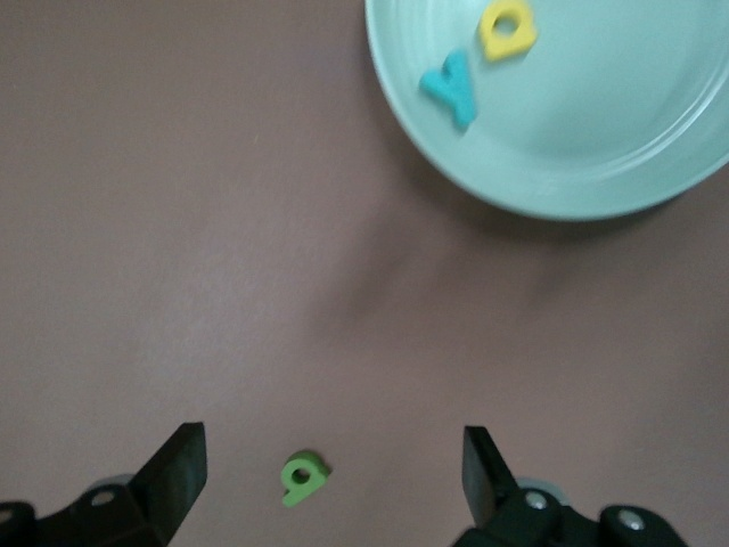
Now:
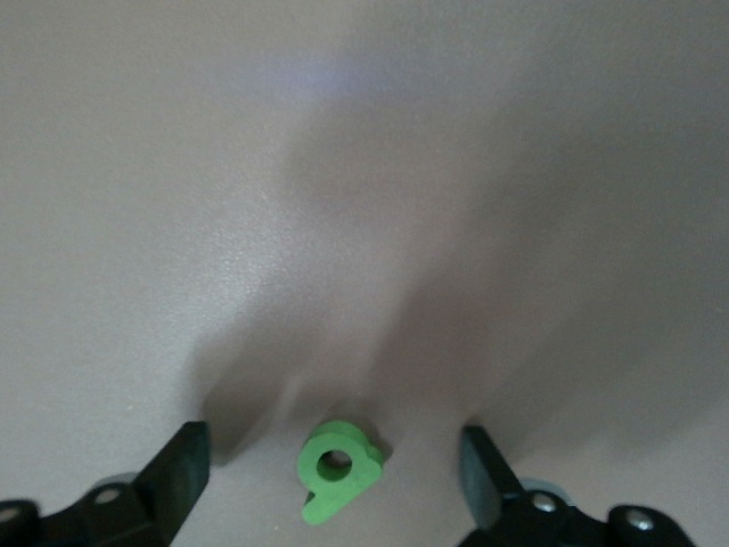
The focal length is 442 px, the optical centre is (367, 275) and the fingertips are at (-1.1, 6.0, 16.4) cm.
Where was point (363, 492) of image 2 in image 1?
[316, 490]
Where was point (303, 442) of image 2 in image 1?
[284, 463]
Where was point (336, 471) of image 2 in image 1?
[301, 479]
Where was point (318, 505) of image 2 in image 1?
[291, 496]
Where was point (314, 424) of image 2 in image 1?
[292, 451]
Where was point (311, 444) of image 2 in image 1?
[289, 464]
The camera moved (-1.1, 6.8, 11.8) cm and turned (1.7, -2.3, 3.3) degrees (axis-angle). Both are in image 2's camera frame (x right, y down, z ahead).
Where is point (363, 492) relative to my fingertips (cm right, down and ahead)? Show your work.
Same point in image 1: (316, 490)
Lens distortion: small
Corrected for the turn = (316, 490) rotated by (-1.7, 2.3, -3.3) degrees = (346, 508)
Parallax in x = 346 - 363 = -17 px
Pixels from centre = 346 - 367 = -21 px
Depth = (focal length × move right - pixels from centre × move ahead) / parallax = (442 × (-1.1) - (-21) × 11.8) / (-17) = (-486.2 - (-247.8)) / (-17) = -238.4 / (-17) = 14.0 cm
Right of the camera = (x - centre x) × depth / focal length = (363 - 367) × 14.0 / 442 = -0.1 cm
Down from the camera = (y - centre y) × depth / focal length = (492 - 275) × 14.0 / 442 = 6.9 cm
Offset = (right, down, depth) - fingertips = (-0.1, 6.9, 14.0) - (-1.1, 6.0, 16.4) = (1.0, 0.9, -2.4) cm
Between the fingers? yes
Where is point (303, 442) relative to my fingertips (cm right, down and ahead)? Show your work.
Same point in image 1: (284, 463)
Lens distortion: small
Corrected for the turn = (284, 463) rotated by (-1.7, 2.3, -3.3) degrees = (313, 481)
Parallax in y = 481 - 442 = 39 px
Pixels from centre = 481 - 275 = 206 px
Depth = (focal length × move down - pixels from centre × move ahead) / parallax = (442 × 6.8 - 206 × 11.8) / 39 = (3005.6 - 2430.8) / 39 = 574.8 / 39 = 14.7 cm
Right of the camera = (x - centre x) × depth / focal length = (303 - 367) × 14.7 / 442 = -2.1 cm
Down from the camera = (y - centre y) × depth / focal length = (442 - 275) × 14.7 / 442 = 5.6 cm
Offset = (right, down, depth) - fingertips = (-2.1, 5.6, 14.7) - (-1.1, 6.0, 16.4) = (-1.0, -0.4, -1.7) cm
Between the fingers? yes
